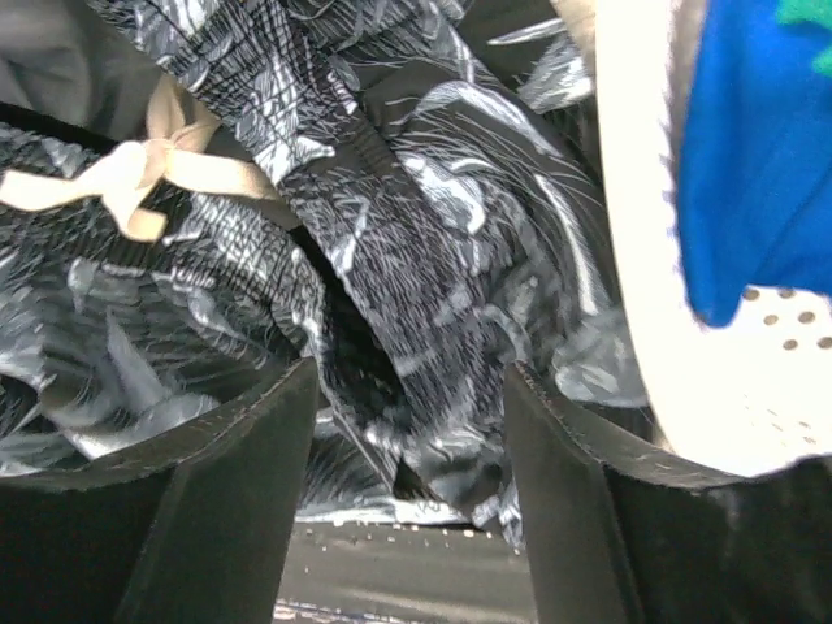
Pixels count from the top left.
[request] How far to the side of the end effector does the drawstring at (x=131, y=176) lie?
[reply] Best guess: 4.0 inches to the left.
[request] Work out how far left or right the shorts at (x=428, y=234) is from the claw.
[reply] Should be 0.2 inches to the right.
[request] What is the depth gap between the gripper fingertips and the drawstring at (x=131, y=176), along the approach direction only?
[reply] 2.8 inches from the fingertips.
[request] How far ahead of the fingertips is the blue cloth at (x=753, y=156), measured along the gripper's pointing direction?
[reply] 3.1 inches in the pointing direction.
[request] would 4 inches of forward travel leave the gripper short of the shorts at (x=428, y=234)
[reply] no
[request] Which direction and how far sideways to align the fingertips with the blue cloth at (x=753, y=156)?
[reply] Approximately 4.8 inches to the right.
